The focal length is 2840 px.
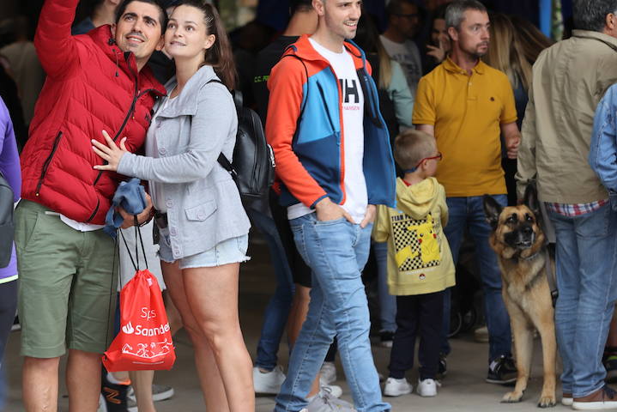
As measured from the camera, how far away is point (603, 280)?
12.6m

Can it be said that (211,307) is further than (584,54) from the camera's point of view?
No

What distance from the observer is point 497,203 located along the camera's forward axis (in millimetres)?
13389

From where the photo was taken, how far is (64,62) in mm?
9772

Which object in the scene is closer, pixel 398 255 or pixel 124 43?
pixel 124 43

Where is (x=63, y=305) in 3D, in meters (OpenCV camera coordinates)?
(-0.84, 0.34, 9.76)

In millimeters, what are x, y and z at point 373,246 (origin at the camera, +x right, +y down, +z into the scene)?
(336, 210, 14644)

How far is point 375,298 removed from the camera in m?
16.4

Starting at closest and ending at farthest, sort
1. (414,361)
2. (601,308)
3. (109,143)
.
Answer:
(109,143) < (601,308) < (414,361)

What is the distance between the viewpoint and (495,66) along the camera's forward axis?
48.3 feet

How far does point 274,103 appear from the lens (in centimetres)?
1057

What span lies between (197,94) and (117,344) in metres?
0.94

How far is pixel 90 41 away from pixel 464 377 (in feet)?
15.9

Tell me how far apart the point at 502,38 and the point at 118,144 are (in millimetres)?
5269

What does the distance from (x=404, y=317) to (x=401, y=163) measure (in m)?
0.73

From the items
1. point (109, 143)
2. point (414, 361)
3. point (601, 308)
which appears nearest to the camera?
point (109, 143)

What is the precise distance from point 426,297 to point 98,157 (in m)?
3.70

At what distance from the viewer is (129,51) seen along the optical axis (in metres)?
10.1

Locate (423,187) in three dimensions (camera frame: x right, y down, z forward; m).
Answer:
(0.53, -0.09, 13.10)

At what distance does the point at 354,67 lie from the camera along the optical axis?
10.9 m

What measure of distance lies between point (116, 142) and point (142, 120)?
297mm

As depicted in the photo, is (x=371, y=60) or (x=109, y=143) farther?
(x=371, y=60)

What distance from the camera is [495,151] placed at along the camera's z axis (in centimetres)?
1393
